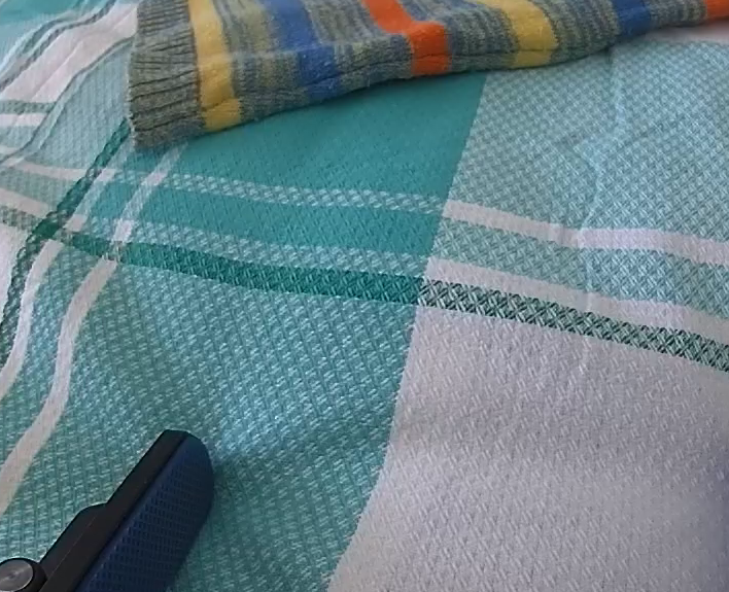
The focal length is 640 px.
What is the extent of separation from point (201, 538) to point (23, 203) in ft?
0.354

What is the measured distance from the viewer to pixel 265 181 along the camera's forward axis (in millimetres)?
141

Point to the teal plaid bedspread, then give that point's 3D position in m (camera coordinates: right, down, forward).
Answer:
[485, 297], at (0.021, 0.000, 0.110)

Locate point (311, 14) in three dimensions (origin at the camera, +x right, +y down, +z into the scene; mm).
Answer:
(-18, -83, 176)

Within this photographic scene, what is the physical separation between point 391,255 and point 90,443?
6.7cm

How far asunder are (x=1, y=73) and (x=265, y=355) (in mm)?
189

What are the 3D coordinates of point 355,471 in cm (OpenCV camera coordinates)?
(-0.2, 2.7, 9.6)

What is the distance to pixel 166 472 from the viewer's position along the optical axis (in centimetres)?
9.1

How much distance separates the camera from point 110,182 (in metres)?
0.153

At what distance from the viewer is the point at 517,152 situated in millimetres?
133

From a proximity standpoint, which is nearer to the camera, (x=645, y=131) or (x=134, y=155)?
(x=645, y=131)

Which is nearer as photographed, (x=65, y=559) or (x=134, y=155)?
(x=65, y=559)

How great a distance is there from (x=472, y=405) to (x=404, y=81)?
9.4cm

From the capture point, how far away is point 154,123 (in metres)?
0.157

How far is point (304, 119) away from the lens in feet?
0.506

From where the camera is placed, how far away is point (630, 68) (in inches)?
5.74

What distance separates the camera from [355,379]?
0.346ft

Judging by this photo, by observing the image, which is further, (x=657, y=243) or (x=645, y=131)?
(x=645, y=131)
